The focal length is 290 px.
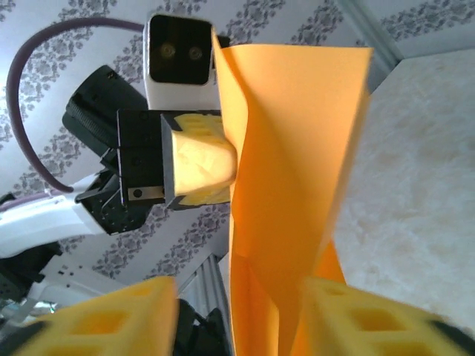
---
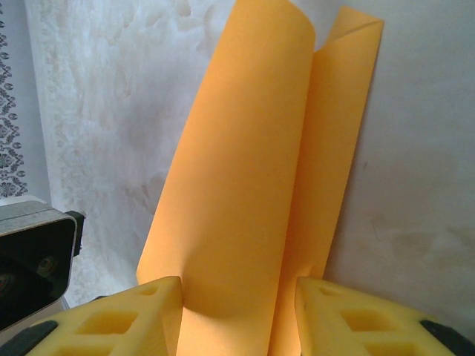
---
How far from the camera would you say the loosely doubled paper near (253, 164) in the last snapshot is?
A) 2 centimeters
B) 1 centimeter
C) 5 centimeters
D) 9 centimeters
D
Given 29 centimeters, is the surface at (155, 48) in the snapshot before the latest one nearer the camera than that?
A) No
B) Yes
B
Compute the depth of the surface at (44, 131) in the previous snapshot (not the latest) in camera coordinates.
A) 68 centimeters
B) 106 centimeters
A
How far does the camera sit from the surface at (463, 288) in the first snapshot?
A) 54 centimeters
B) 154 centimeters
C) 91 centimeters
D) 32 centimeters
D
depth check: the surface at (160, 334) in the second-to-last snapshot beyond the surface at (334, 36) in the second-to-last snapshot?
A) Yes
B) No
B
